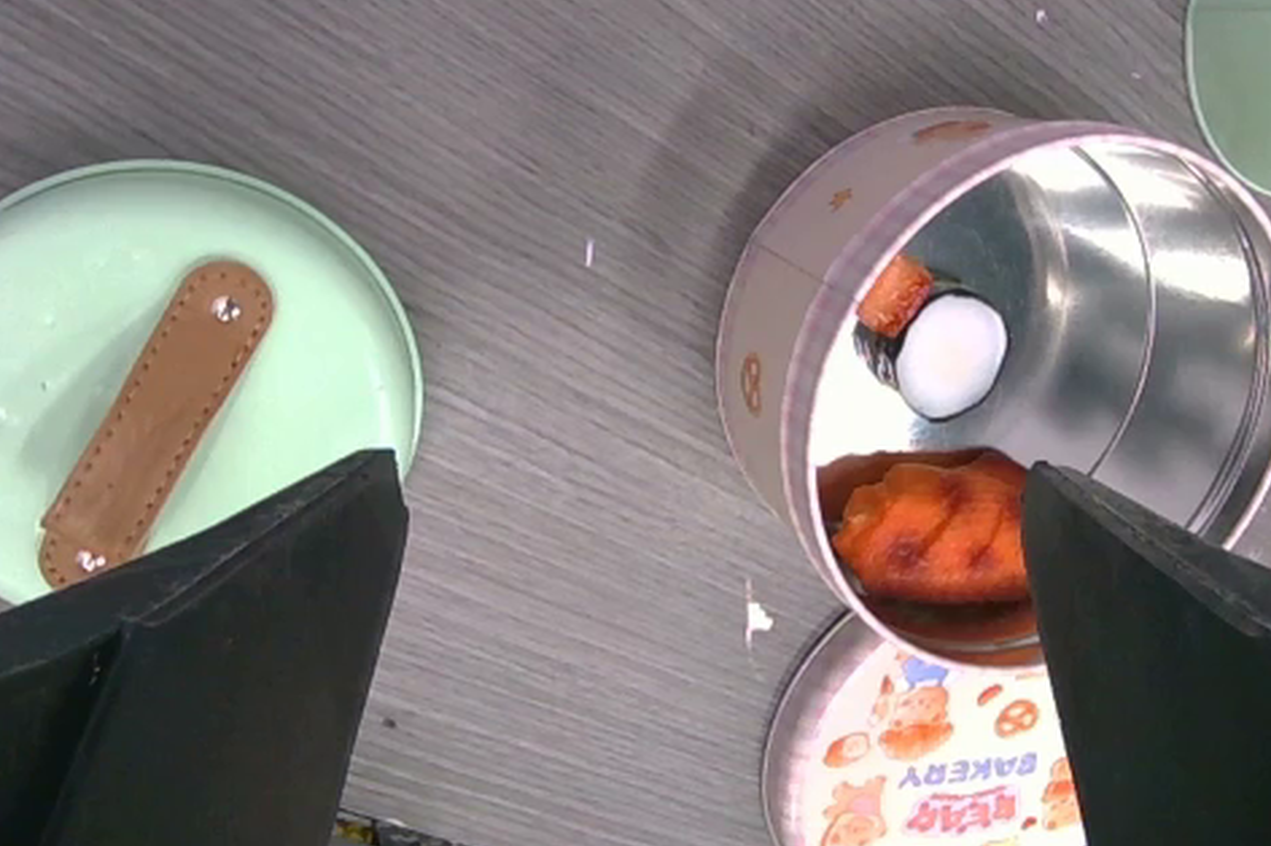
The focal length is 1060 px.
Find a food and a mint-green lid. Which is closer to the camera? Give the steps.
Food: at (930, 534), depth ≈ 28.2 cm
Mint-green lid: at (20, 332), depth ≈ 21.1 cm
Comparison: 21.1 < 28.2
Closer to the camera: mint-green lid
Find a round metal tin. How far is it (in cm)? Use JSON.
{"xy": [919, 771], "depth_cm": 33.0}
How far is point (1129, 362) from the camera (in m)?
0.306
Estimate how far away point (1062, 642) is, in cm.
13.2
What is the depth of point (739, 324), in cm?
26.9
